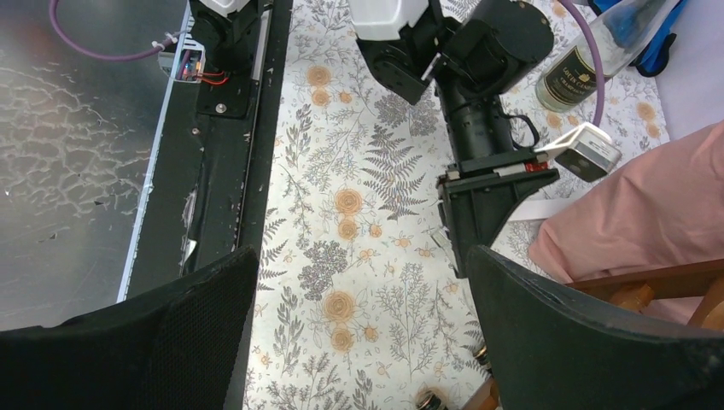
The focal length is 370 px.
Query: Current distance from fingertips to the pink cloth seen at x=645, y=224? I need it in centimetres. Format: JSON
Result: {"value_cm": 39}
